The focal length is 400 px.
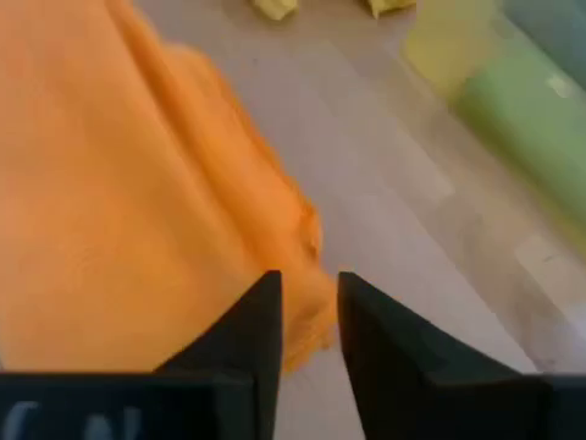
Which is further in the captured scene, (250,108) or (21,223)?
(250,108)

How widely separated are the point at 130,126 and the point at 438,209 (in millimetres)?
177

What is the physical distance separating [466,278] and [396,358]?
0.177 meters

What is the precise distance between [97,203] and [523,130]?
28.1 cm

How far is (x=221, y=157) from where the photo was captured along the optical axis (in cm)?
16.0

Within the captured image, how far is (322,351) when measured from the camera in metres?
0.165

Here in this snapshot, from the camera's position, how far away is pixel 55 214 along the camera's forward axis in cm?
13.6

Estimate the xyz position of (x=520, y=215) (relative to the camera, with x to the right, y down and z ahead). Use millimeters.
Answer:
(151, -3, 267)

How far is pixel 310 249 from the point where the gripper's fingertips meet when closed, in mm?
56

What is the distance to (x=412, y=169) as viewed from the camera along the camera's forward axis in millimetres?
250

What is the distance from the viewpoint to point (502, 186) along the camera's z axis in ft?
0.909

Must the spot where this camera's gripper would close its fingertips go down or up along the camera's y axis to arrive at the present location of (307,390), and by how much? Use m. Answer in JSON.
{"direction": "down", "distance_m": 0.048}

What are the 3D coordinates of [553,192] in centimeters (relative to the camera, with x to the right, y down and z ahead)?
(18.2, -1.9, 28.2)

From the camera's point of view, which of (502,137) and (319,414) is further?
(502,137)

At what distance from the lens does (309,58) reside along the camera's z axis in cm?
26.9

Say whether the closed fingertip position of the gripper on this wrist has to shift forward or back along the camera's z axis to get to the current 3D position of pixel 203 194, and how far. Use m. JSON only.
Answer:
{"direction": "forward", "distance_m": 0.040}

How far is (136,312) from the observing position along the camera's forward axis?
130 millimetres

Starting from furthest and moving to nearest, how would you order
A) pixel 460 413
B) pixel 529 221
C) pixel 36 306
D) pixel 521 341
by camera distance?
pixel 529 221
pixel 521 341
pixel 36 306
pixel 460 413

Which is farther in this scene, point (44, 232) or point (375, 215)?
point (375, 215)

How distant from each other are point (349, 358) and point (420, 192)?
17.2cm

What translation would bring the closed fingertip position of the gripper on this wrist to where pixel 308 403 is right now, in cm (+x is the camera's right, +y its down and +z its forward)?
(-0.1, 5.2, 4.3)

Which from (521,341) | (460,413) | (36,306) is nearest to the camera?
(460,413)

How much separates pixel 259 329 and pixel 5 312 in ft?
0.331

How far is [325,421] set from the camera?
0.495ft

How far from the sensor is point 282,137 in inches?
8.70

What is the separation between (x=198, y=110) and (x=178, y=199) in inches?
1.72

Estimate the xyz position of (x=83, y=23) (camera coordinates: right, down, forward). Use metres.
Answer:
(-0.085, -0.080, 0.158)
